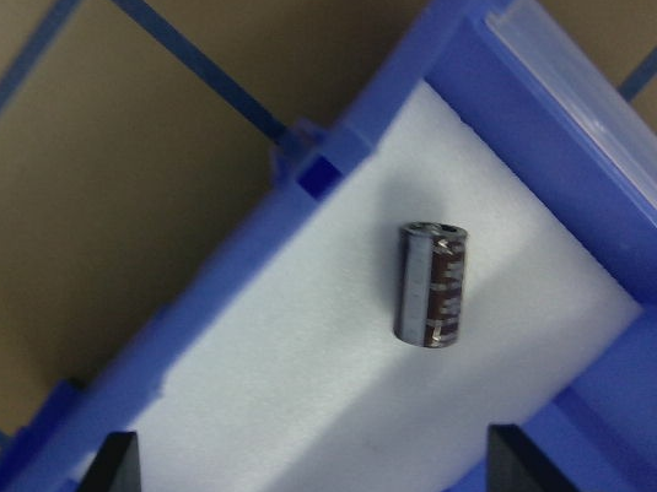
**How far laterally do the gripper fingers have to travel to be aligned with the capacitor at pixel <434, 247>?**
6.8 cm right, approximately.

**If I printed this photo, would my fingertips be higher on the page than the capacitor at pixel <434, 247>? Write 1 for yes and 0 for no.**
0.

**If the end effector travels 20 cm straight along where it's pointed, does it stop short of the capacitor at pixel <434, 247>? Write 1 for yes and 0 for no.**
0

